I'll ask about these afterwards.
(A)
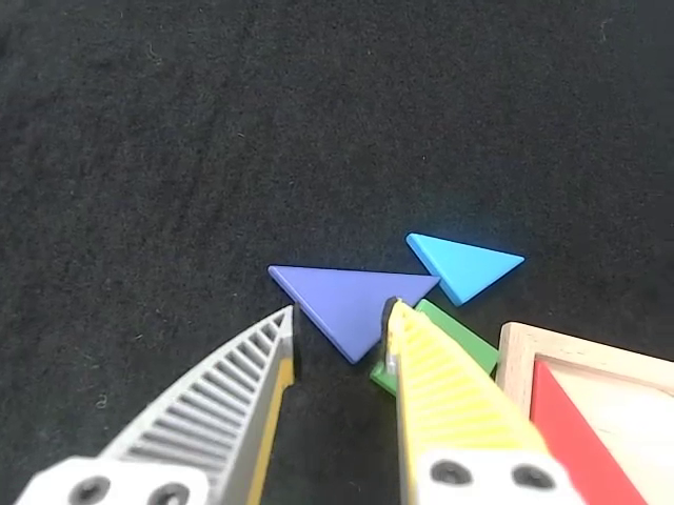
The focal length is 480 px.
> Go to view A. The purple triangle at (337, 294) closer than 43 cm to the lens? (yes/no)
yes
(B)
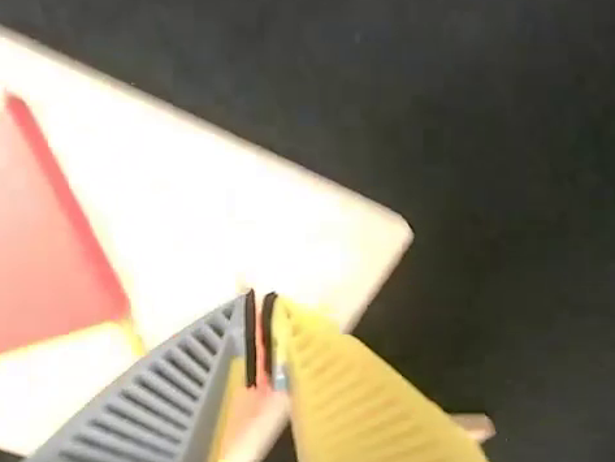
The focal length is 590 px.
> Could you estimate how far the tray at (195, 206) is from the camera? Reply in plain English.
The tray at (195, 206) has a depth from the camera of 15.6 cm.
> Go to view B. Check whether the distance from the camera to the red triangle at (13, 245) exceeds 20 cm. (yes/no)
no
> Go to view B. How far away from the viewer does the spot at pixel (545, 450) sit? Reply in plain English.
The distance from the camera to the spot at pixel (545, 450) is 20.8 cm.
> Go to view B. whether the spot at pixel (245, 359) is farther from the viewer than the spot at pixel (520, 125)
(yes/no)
no
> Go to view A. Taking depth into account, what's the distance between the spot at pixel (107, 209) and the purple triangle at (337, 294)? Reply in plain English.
Between the spot at pixel (107, 209) and the purple triangle at (337, 294), the distance is 9.7 cm.
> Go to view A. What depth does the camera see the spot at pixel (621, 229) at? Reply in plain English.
The camera sees the spot at pixel (621, 229) at a depth of 20.9 cm.
